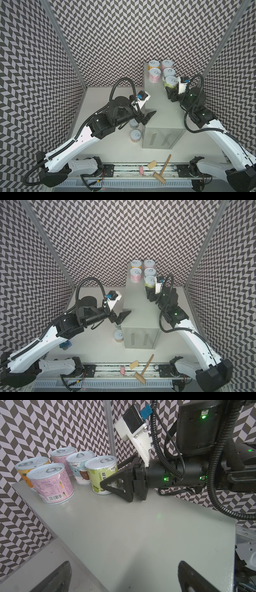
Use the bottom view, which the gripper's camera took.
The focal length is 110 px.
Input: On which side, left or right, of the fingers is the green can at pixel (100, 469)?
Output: From what I can see, left.
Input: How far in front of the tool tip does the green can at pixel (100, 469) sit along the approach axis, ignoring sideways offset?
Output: Roughly 176 mm.
